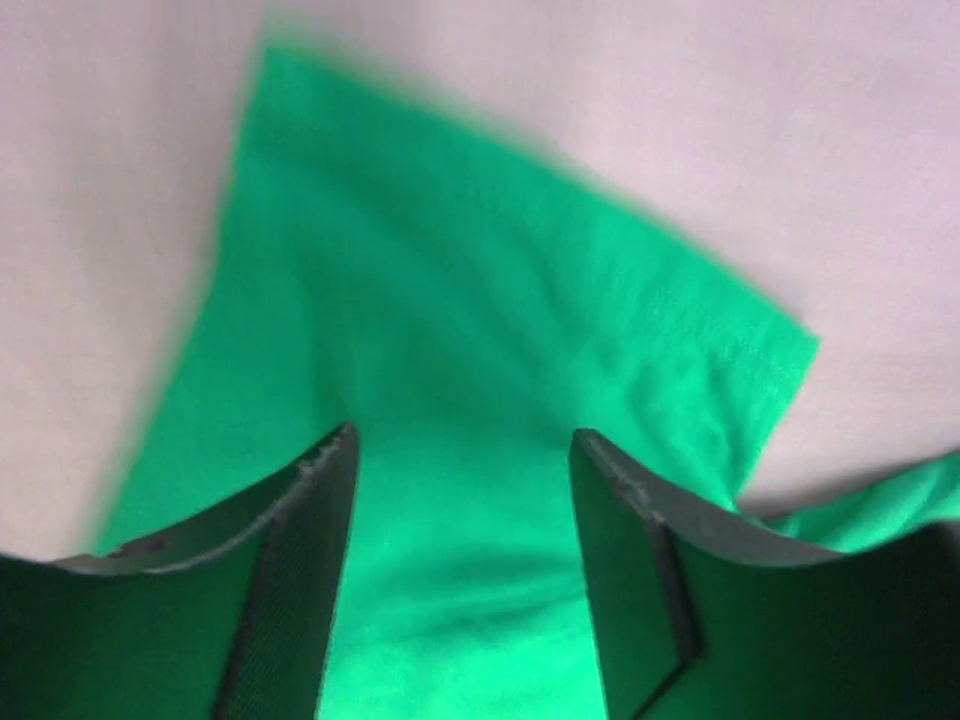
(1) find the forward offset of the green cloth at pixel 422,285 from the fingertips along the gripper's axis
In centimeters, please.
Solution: 2.3 cm
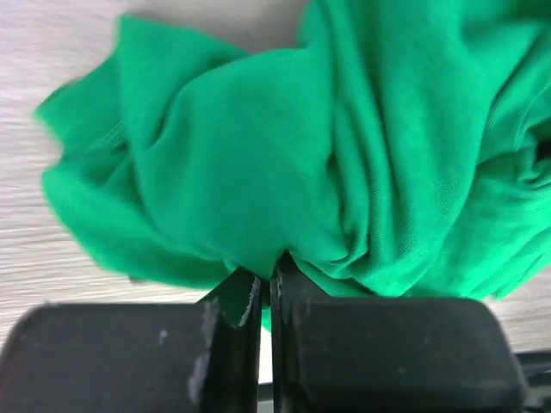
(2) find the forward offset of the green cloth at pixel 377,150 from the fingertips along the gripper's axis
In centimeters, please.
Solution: 1.7 cm
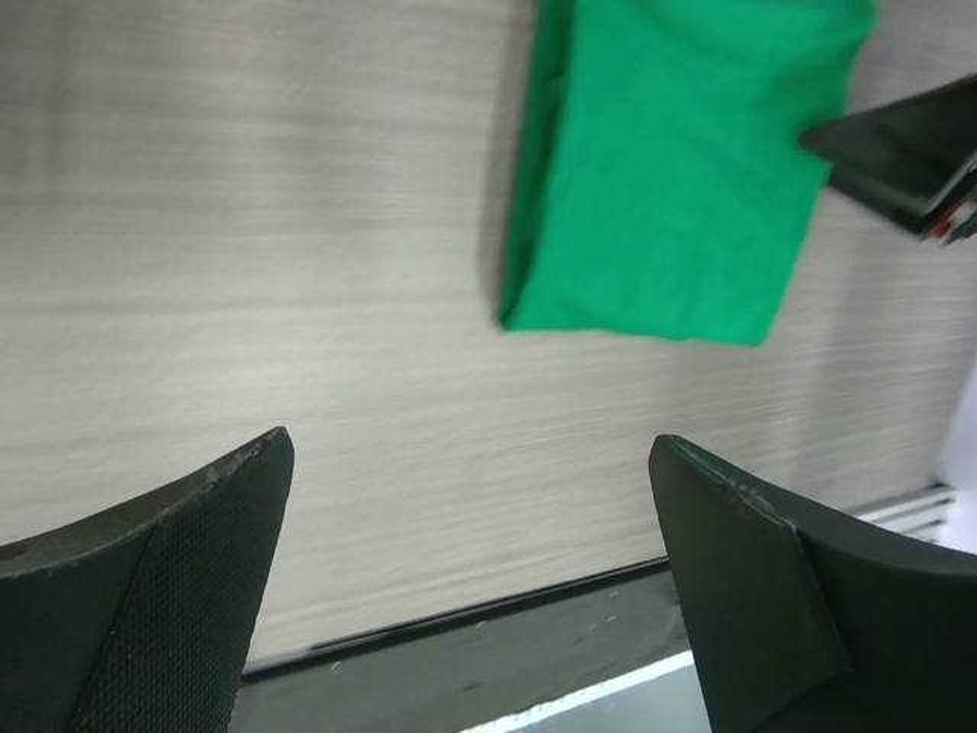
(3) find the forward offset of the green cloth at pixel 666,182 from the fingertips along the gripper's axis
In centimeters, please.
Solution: 21.7 cm
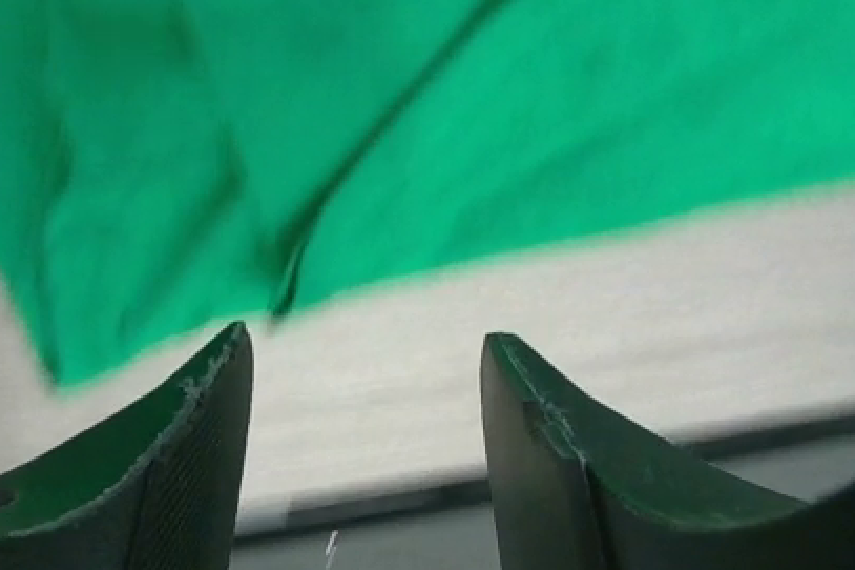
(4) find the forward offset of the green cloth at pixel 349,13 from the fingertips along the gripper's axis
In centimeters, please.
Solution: 9.2 cm
